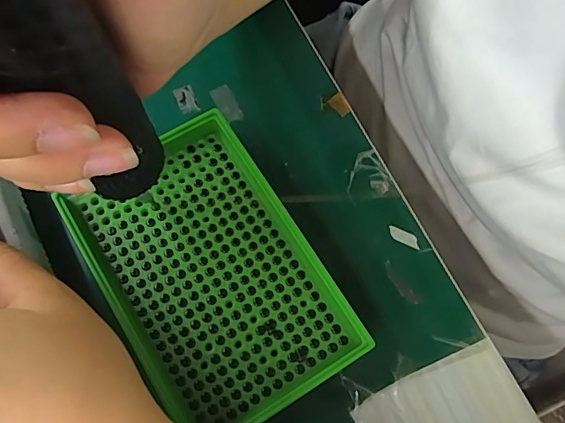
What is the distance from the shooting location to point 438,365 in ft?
0.740

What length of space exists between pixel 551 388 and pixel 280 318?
0.375m

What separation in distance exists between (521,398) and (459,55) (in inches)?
6.90

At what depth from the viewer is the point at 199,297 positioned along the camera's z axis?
215mm

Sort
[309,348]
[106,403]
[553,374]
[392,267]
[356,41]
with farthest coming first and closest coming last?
[553,374]
[356,41]
[392,267]
[309,348]
[106,403]

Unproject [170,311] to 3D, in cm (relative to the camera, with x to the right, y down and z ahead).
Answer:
(-5.2, 4.6, 21.2)

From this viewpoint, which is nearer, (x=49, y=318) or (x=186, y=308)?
(x=49, y=318)

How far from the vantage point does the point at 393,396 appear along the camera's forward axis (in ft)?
0.719

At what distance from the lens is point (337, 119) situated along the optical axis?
0.867ft

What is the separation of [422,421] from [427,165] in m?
0.174

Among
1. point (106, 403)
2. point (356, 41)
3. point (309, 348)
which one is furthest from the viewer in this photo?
point (356, 41)

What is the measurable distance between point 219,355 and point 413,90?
0.216 metres

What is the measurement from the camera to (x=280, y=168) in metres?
0.254

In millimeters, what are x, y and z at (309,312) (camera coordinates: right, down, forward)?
(13, 47, 217)

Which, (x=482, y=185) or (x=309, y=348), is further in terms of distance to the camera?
(x=482, y=185)

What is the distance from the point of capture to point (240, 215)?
23.0 cm

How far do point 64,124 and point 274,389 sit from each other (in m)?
0.145

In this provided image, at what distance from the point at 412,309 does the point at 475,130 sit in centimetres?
10.2

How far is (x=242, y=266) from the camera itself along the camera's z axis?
222mm

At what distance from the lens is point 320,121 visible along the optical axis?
264 mm

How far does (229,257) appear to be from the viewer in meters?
0.223

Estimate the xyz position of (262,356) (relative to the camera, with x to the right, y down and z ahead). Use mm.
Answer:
(-9, 66, 209)
